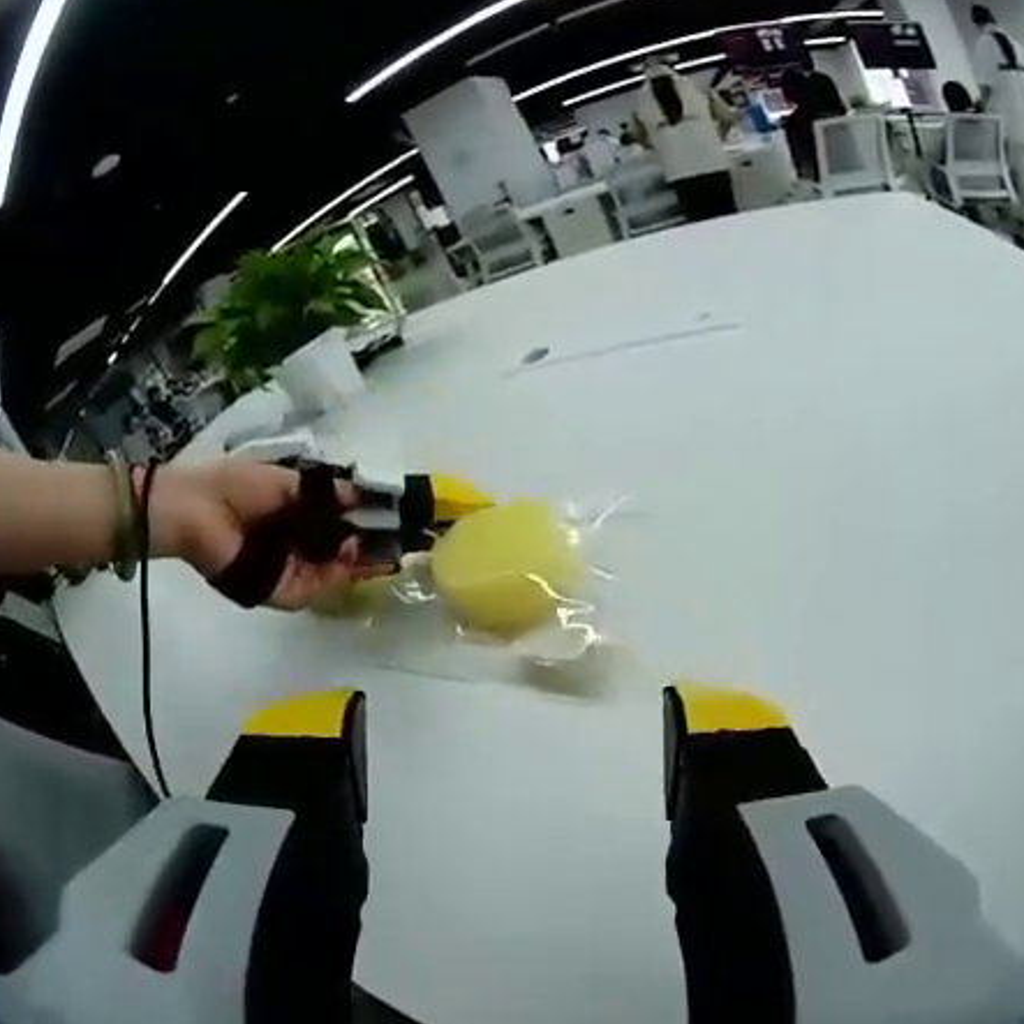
the depth at the rounded yellow sample located at (507, 562)? Use a full sentence.
Answer:
From the viewpoint of this photo, the rounded yellow sample located at (507, 562) is 25.0cm away.
Would you mind estimating how wide the rounded yellow sample located at (507, 562) is? Use a full sentence.
Answer:
The rounded yellow sample located at (507, 562) measures 7.4cm across.
For this image, determine the depth of the potted plant located at (287, 303). Use a full sentence.
Answer:
The camera sees the potted plant located at (287, 303) at a depth of 71.6cm.
